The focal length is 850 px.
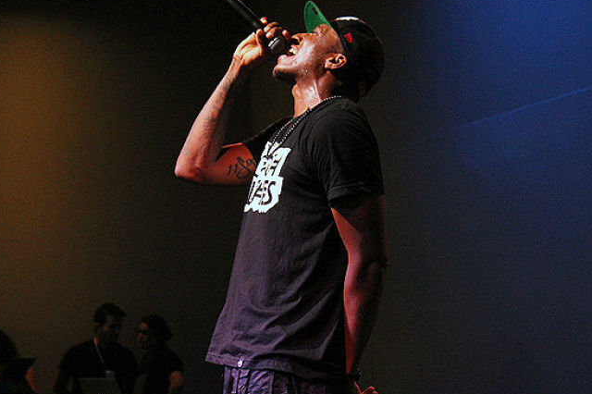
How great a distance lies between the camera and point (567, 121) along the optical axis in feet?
11.4

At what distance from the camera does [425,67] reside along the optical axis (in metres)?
4.39

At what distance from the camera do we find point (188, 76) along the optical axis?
6.28 meters

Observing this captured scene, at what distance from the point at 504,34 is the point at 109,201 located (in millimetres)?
3239

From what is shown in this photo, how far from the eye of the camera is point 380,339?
4.65 meters

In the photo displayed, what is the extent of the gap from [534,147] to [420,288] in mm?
1061

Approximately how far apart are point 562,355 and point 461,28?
1.65 m

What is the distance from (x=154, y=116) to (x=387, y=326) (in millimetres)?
2540

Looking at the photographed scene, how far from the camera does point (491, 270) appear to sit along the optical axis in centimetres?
387

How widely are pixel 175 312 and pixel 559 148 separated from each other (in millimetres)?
3342

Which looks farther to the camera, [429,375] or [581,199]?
[429,375]

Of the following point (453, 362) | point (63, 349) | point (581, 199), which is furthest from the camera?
point (63, 349)

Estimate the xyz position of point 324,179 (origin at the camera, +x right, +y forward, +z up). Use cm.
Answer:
(5, 156, 3)

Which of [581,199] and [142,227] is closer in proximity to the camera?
[581,199]

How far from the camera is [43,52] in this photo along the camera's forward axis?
6049mm

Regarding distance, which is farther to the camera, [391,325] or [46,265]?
[46,265]

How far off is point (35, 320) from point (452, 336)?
120 inches

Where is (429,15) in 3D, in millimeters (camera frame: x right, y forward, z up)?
(693, 4382, 942)

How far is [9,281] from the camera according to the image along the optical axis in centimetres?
576

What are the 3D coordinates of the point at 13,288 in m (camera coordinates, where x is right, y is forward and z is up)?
(-1.92, 5.76, -0.62)

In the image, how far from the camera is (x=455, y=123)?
415 centimetres

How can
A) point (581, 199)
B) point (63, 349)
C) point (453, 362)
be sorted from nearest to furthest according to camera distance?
point (581, 199) < point (453, 362) < point (63, 349)

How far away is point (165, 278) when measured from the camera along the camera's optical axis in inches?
239
